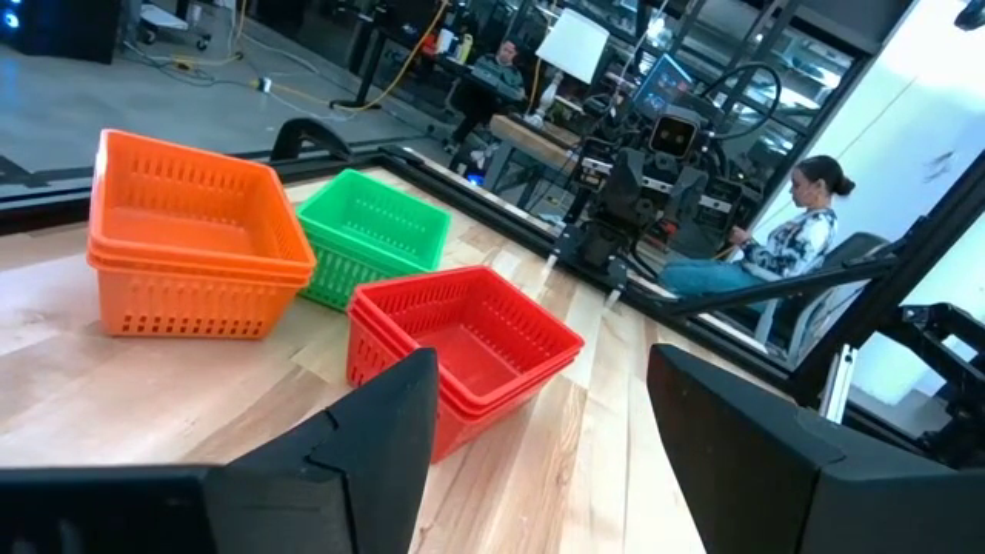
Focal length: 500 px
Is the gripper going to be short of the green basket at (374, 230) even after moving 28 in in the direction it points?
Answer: Nope.
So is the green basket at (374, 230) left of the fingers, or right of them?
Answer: Left.
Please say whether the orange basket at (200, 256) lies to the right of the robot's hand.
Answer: Nope.
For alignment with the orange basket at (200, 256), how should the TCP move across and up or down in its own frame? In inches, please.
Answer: Left by 6.8 in and down by 0.9 in.
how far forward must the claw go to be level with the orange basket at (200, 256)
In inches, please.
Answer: 6.4 in.
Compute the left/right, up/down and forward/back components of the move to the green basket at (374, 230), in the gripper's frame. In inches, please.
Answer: Left by 5.5 in, down by 2.8 in and forward by 16.0 in.
